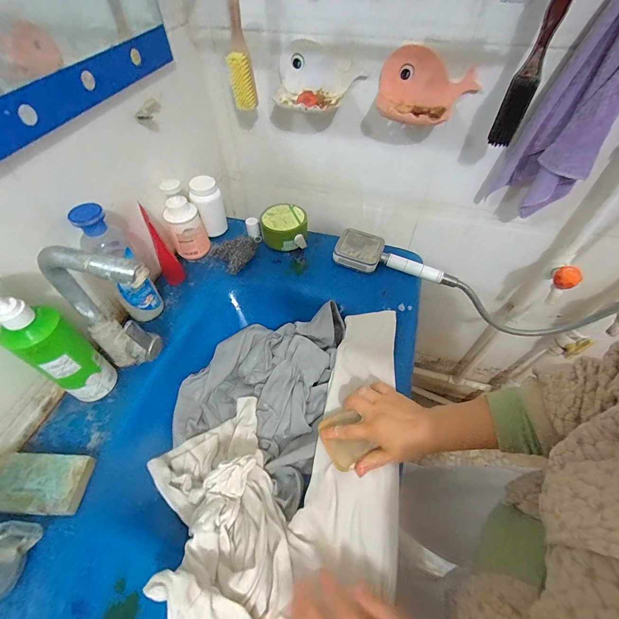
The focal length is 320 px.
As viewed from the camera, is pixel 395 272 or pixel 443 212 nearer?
pixel 395 272

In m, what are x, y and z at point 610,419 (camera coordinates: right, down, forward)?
(0.227, 0.083, 0.241)

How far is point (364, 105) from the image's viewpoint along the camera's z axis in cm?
59.6

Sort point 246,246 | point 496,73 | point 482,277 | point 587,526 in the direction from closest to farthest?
point 587,526 < point 496,73 < point 246,246 < point 482,277

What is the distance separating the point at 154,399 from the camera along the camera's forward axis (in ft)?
1.789

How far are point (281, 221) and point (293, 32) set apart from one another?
313 mm

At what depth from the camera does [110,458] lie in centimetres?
45.6

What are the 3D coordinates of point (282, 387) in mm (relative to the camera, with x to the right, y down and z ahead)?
(-47, 135, 553)

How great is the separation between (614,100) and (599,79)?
36 millimetres

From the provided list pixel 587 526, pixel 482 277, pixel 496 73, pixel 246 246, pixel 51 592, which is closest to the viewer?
pixel 587 526

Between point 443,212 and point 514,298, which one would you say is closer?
point 443,212

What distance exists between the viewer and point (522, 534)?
0.338m

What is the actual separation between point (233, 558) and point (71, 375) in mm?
316

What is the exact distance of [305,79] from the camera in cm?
58.8

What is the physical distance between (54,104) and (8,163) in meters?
0.090

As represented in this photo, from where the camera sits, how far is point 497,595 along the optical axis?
1.037 ft

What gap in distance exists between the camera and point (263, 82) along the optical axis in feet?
1.999

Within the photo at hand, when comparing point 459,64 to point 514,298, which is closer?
point 459,64

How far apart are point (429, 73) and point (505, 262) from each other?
464mm

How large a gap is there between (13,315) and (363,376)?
46.0cm

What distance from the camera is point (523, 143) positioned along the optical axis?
0.556 m

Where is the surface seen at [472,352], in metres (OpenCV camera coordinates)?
(0.541, 0.144, 1.060)

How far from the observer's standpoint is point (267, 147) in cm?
71.6
